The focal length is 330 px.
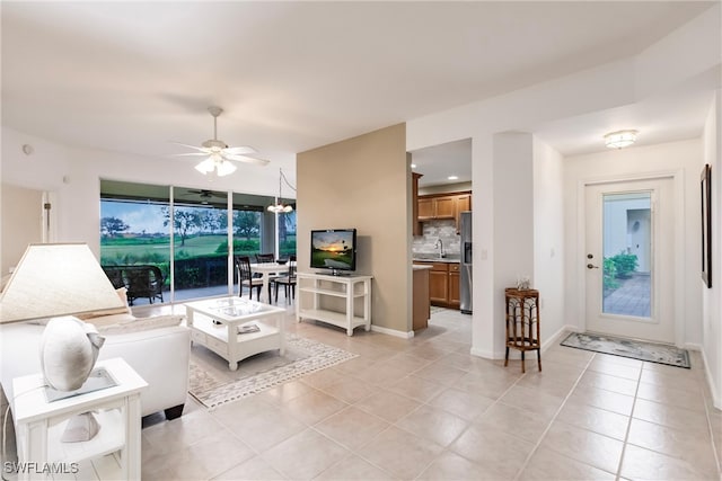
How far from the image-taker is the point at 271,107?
3756mm

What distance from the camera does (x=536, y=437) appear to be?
2.13 meters

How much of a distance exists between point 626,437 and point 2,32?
5.05 meters

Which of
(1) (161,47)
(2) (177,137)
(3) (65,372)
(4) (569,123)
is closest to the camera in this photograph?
(3) (65,372)

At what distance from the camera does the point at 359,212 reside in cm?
479

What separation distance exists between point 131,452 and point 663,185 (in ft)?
17.6

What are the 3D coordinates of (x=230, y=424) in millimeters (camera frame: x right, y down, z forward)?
(-894, 1262, 2299)

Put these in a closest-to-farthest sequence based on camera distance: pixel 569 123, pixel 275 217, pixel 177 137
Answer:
1. pixel 569 123
2. pixel 177 137
3. pixel 275 217

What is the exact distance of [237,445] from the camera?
2.06 meters

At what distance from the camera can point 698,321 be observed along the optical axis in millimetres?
3641

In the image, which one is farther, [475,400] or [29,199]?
[29,199]

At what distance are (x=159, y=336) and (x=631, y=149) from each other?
5215 millimetres

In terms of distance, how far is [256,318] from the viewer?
3.41m

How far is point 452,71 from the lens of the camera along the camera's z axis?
2.96 metres

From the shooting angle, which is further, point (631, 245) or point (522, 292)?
point (631, 245)

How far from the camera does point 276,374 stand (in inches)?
122

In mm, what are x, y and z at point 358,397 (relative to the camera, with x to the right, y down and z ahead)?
(-23, 1259, 2689)

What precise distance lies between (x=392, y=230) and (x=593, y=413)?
2728mm

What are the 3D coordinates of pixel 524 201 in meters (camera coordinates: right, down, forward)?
(1.72, -0.42, 3.53)

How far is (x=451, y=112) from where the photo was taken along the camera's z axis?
384 cm

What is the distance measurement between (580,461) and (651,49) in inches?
116

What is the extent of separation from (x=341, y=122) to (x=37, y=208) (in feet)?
16.8

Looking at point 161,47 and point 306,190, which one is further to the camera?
point 306,190
